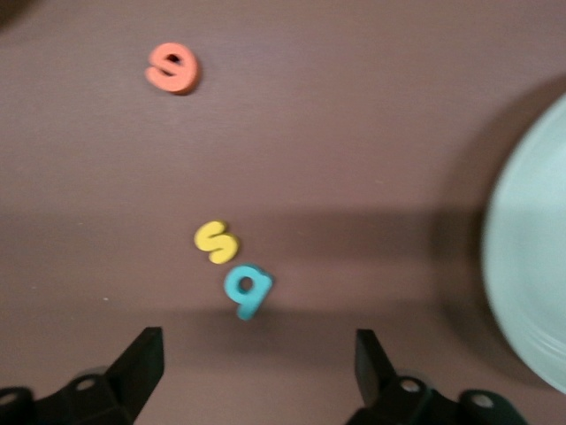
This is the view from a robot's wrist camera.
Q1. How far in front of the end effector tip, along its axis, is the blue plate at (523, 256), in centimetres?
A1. 3.6 centimetres

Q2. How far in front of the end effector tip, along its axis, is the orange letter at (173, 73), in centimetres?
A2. 4.1 centimetres

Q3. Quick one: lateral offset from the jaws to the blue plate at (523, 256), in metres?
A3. Right: 0.150 metres

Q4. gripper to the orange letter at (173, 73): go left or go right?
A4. Left

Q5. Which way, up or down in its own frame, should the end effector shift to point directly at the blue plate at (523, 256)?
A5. Up

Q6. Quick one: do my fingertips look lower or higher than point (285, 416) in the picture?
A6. Higher

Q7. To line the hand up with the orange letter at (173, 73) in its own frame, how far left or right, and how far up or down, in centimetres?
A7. Left: 5.1 centimetres, up: 13.4 centimetres

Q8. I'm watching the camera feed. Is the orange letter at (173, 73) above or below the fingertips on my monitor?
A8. Above

